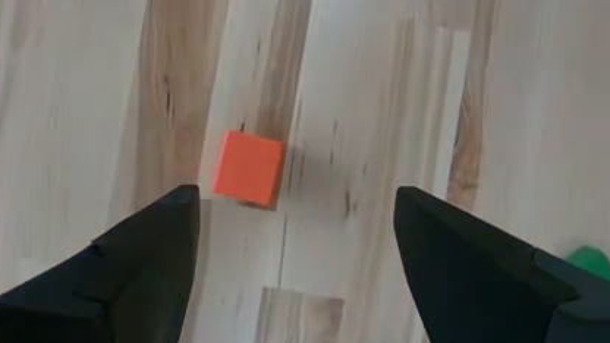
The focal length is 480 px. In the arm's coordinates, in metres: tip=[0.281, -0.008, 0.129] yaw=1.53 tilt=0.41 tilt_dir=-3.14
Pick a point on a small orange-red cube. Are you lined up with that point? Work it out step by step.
Small orange-red cube: at (248, 166)
Going straight down, the gripper lands at: (288, 179)
Error right in the image ~ -0.019 m
Error up in the image ~ 0.008 m
Image right, in the arm's axes = (cos(yaw), sin(yaw)) = (cos(1.53), sin(1.53)) = (0.041, 0.999)
Image up, in the arm's axes = (-sin(yaw), cos(yaw)) = (-0.999, 0.041)
Move = error right * image right + error up * image up = -0.019 * (0.041, 0.999) + 0.008 * (-0.999, 0.041) = (-0.009, -0.019) m
New position = tip + move = (0.281, -0.008) + (-0.009, -0.019) = (0.272, -0.027) m
Length of the move = sqrt((-0.009)**2 + (-0.019)**2) = 0.021 m
Lined up (within 0.02 m)? 0.021 >= 0.02, so no
